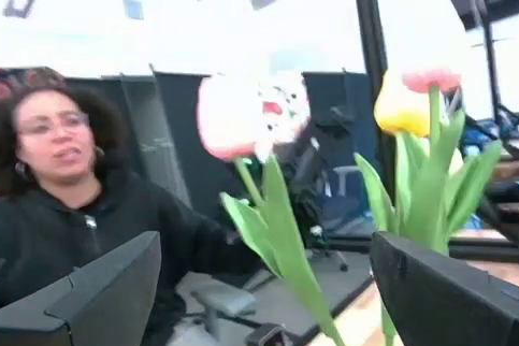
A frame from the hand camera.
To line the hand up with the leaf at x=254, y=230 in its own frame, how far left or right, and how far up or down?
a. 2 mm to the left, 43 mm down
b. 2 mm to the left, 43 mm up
a
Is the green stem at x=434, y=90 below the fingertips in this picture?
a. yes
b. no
b
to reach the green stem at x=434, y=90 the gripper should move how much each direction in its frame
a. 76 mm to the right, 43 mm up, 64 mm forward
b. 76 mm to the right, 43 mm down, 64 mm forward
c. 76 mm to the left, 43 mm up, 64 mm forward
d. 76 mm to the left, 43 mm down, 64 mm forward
a
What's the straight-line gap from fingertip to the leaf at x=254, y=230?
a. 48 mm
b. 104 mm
b
